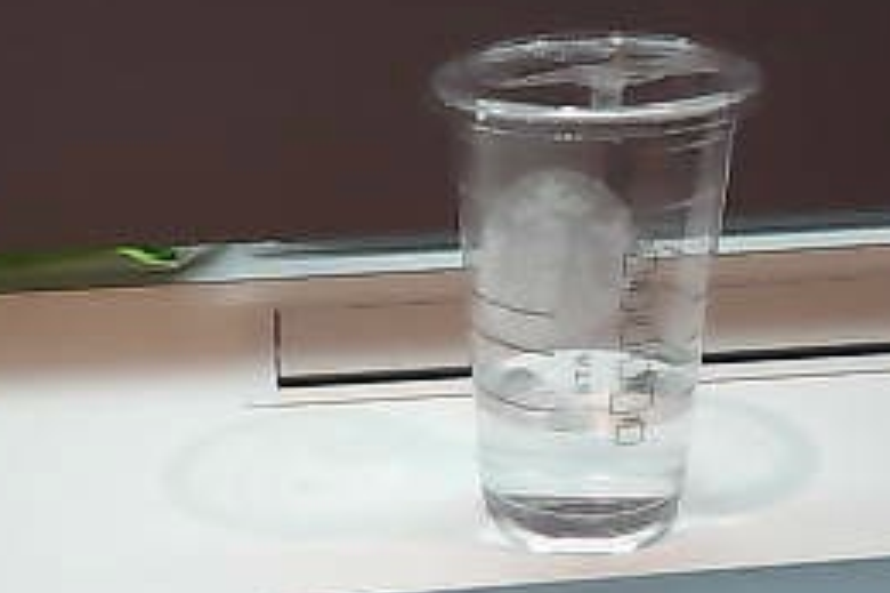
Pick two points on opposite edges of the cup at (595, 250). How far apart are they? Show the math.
Real size: about 15.8 cm
Opposite edges: (595, 35), (595, 550)
Apparent size = 550 - 35 = 515 px
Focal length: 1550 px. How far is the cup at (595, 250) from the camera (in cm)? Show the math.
Distance = focal length * real size / apparent size = 1550 * 15.8 / 515 = 47.6 cm
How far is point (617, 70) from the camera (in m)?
0.46
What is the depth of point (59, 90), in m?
0.69
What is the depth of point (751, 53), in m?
0.70
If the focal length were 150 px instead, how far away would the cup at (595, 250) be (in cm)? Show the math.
Distance = focal length * real size / apparent size = 150 * 15.8 / 515 = 4.6 cm
